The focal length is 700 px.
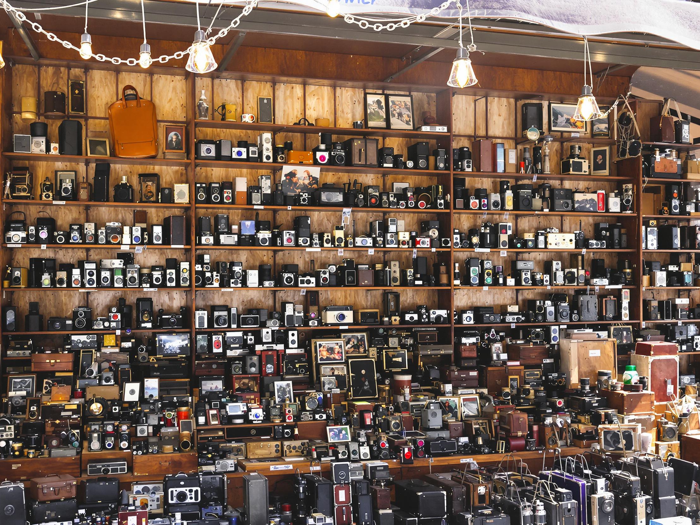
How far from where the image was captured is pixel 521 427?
596cm

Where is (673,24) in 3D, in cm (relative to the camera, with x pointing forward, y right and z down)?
(356, 163, -120)

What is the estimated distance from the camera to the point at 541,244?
290 inches

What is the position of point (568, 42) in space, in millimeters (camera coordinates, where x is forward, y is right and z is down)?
(5981, 1858, -1873)

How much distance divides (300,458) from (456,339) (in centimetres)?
234

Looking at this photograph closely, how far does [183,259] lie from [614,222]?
4.80 metres

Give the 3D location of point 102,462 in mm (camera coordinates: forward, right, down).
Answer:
(5065, -1798, 1457)

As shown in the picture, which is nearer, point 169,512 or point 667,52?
point 169,512

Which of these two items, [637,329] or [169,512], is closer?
[169,512]

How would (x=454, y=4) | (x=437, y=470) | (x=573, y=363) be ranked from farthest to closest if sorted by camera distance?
(x=573, y=363), (x=437, y=470), (x=454, y=4)

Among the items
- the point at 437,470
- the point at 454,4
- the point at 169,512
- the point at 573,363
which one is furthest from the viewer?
the point at 573,363

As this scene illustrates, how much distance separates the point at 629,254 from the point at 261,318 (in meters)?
4.16

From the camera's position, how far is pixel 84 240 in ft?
20.2

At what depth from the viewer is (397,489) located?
5260 millimetres

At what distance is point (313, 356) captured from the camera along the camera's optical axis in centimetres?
656

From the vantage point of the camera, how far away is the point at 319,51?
6.86 metres

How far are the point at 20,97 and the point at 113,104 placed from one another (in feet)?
2.91

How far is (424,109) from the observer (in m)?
7.38

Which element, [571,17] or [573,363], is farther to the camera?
[573,363]

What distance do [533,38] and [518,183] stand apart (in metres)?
1.86

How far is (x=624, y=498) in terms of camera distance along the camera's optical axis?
4.92m

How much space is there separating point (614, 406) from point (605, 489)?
1.47 metres

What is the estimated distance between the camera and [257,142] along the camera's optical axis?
6.79 metres
